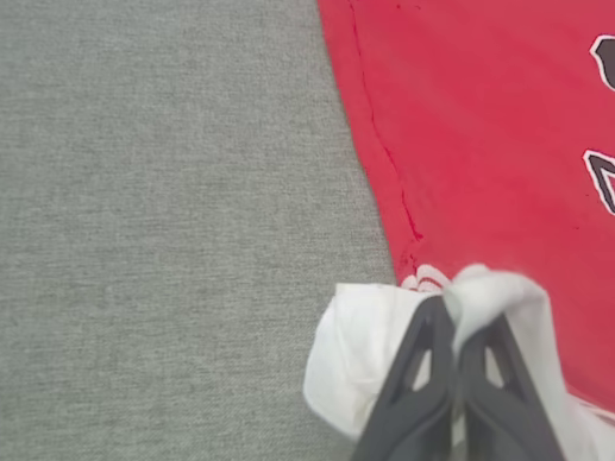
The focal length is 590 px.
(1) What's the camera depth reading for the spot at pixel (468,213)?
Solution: Roughly 232 mm from the viewpoint.
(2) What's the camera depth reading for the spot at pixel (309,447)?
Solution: Roughly 192 mm from the viewpoint.
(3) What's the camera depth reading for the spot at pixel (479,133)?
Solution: Roughly 258 mm from the viewpoint.
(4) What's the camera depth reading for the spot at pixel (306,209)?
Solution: Roughly 237 mm from the viewpoint.
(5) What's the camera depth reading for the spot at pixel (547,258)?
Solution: Roughly 221 mm from the viewpoint.
